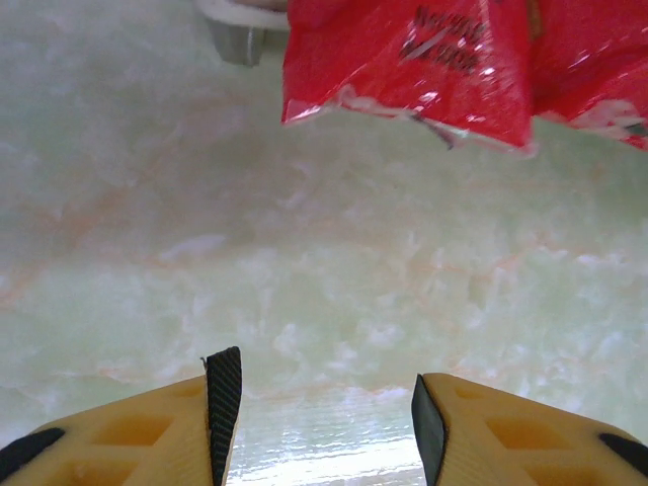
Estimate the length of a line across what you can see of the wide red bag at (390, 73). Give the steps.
True span ≈ 7.7 cm
Opposite edges: (283, 71), (527, 76)
Apparent span = √((527 - 283)² + (76 - 71)²) = 244 px
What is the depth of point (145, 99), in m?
0.18
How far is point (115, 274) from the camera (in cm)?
17.3
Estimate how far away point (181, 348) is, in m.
0.18
